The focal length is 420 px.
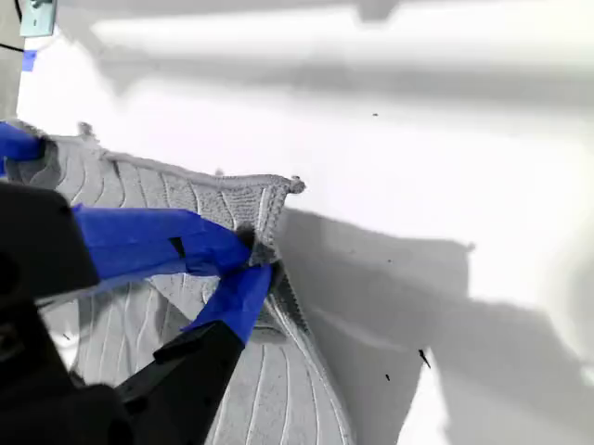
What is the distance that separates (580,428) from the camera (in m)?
0.158

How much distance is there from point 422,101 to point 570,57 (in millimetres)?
57

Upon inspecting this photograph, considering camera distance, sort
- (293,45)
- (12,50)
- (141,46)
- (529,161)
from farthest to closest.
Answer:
(12,50) → (141,46) → (293,45) → (529,161)

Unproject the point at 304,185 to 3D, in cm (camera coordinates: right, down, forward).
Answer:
(0.2, -2.0, 22.8)

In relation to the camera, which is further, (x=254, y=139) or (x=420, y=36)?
(x=254, y=139)

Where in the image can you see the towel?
[270, 400]

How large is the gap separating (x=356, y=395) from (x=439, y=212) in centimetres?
10.2

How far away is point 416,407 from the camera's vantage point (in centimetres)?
19.7

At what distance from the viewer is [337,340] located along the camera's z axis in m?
0.219

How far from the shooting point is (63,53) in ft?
1.204

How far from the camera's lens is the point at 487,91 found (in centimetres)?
17.3

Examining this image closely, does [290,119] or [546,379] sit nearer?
[546,379]

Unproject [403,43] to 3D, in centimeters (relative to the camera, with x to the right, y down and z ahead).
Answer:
(4.7, -8.2, 19.3)

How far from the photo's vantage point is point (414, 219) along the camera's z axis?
0.193 metres

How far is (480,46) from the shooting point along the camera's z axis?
0.572 feet

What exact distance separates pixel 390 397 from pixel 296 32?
193 millimetres

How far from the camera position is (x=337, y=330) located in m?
0.219

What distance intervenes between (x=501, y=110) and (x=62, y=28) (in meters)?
0.371
